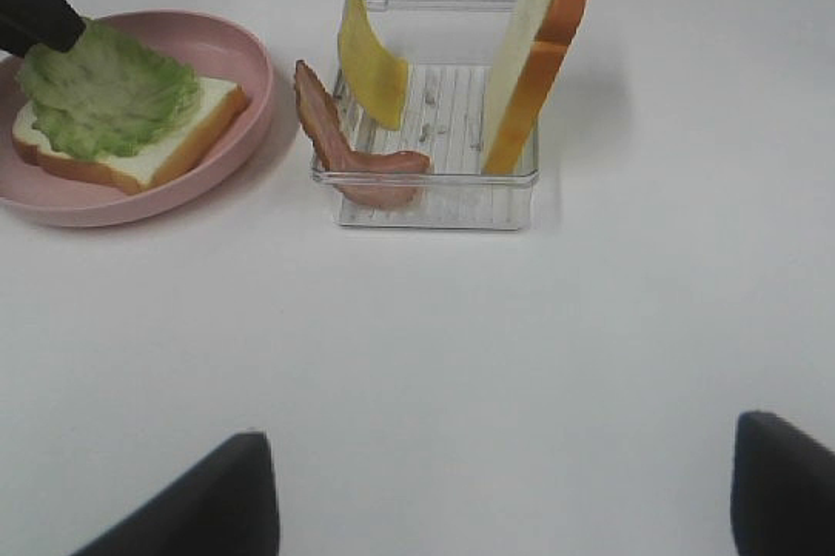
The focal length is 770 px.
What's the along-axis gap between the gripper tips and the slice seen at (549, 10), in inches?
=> 13.5
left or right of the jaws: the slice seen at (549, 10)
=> right
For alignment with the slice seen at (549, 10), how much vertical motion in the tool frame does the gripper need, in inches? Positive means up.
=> 2.3
